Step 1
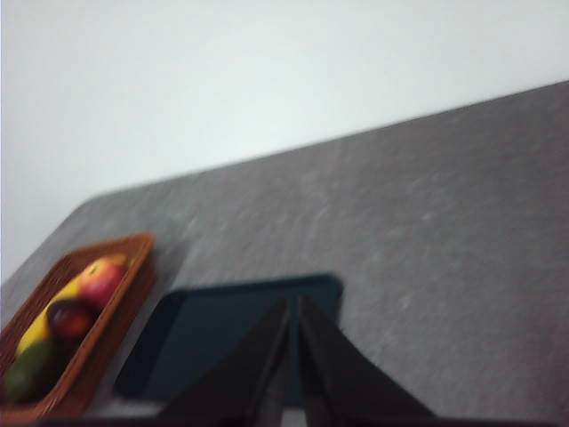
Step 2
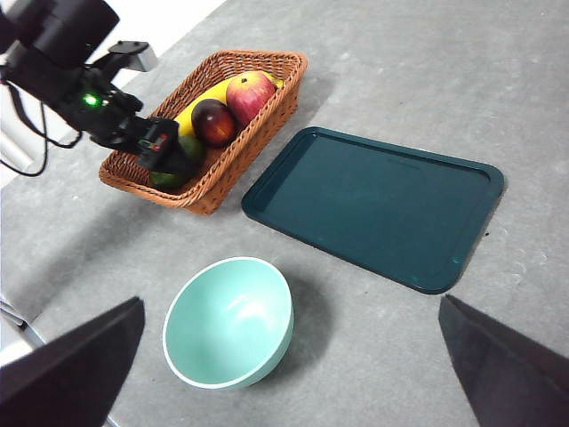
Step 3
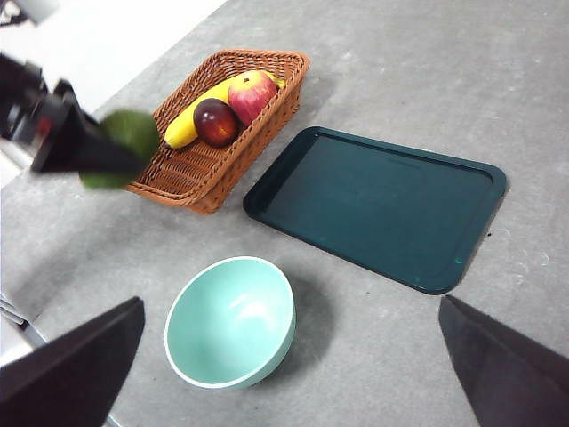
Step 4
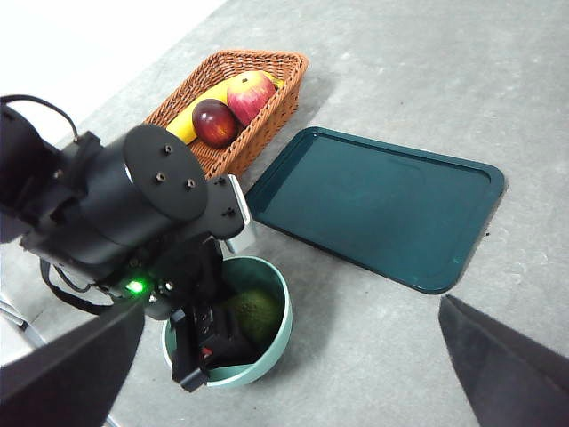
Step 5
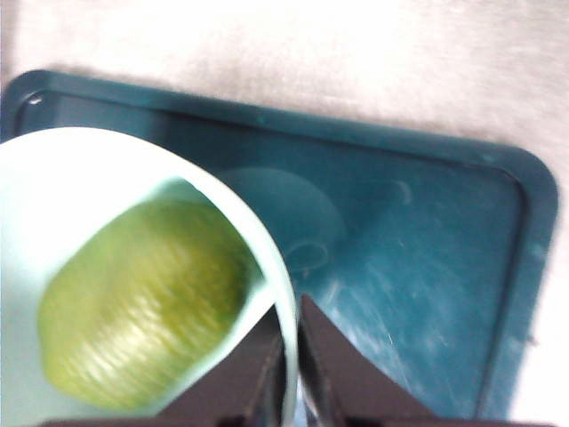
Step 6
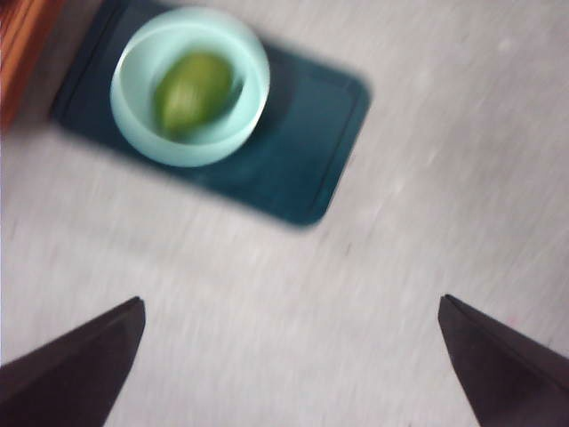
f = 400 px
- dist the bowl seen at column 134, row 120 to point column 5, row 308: 201 mm
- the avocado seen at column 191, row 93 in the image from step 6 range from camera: 330 mm
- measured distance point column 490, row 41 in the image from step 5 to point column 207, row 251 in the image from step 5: 145 mm
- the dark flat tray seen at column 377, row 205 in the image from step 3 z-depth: 441 mm
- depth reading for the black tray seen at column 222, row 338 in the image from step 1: 474 mm
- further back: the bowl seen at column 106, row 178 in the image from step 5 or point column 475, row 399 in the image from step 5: point column 475, row 399 in the image from step 5
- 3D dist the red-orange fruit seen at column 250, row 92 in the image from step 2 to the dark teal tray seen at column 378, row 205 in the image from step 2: 233 mm
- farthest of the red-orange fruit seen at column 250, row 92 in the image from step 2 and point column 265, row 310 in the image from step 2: the red-orange fruit seen at column 250, row 92 in the image from step 2
